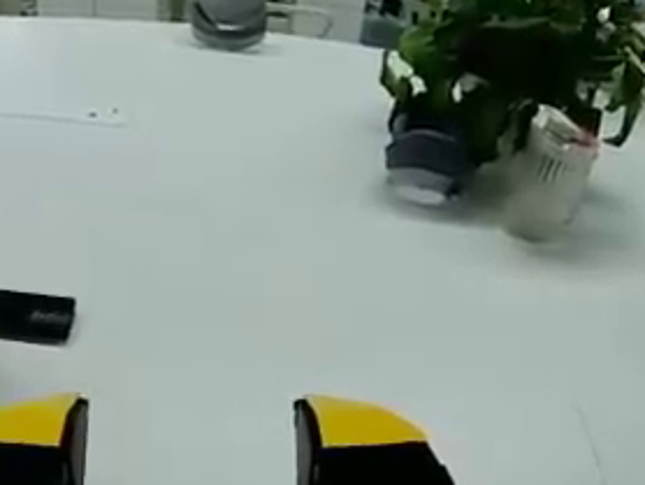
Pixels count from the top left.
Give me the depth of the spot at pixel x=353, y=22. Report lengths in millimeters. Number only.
2445
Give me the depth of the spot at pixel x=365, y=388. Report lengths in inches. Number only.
13.7
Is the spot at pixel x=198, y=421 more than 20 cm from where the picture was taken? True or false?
true
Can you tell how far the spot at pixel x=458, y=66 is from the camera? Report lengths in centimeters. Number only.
56.1
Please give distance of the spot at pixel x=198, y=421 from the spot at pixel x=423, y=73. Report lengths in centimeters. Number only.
49.2
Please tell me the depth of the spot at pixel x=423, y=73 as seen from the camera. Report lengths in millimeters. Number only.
597
